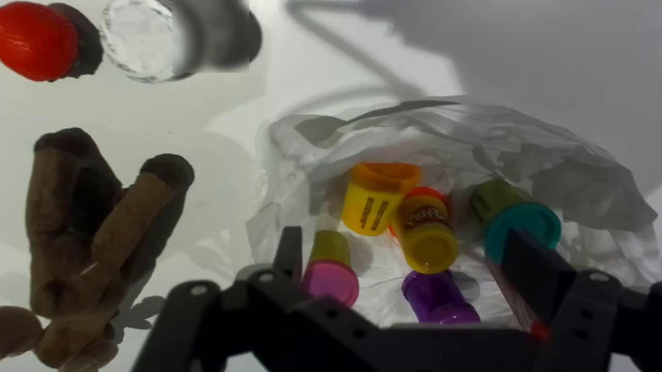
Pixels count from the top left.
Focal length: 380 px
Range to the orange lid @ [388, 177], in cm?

25.1 centimetres

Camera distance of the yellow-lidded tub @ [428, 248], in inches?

10.5 inches

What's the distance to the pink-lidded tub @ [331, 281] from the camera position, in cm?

27.9 centimetres

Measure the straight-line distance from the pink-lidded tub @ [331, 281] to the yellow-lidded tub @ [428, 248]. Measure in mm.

74 millimetres

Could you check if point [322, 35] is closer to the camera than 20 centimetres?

no

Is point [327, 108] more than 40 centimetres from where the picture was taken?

no

